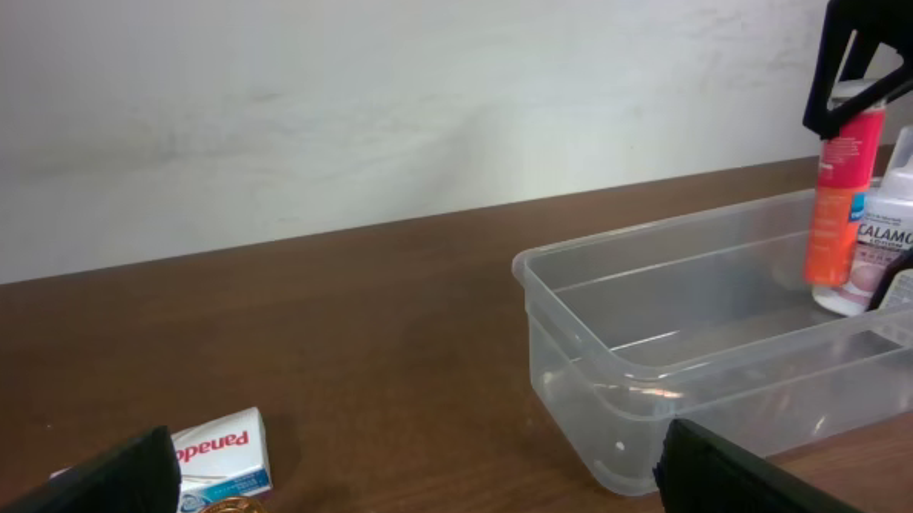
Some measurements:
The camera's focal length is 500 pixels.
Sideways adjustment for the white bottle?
right by 32.2 cm

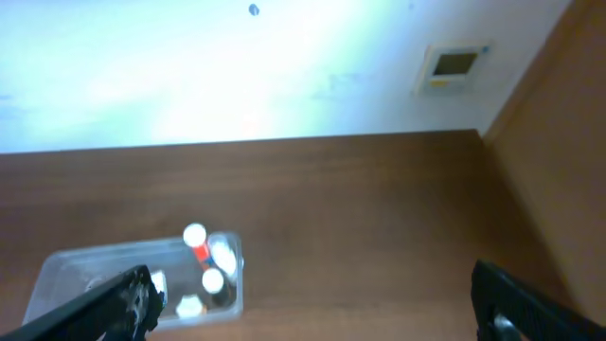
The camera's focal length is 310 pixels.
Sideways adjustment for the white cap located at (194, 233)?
left by 17.1 cm

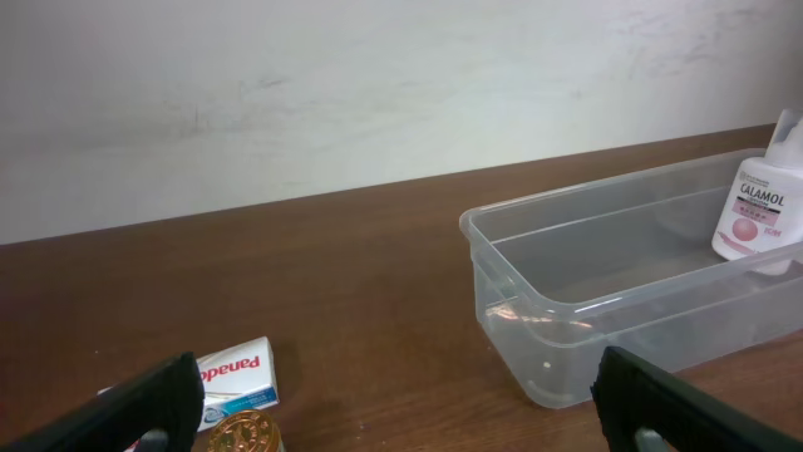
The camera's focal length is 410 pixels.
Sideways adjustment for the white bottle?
right by 32.4 cm

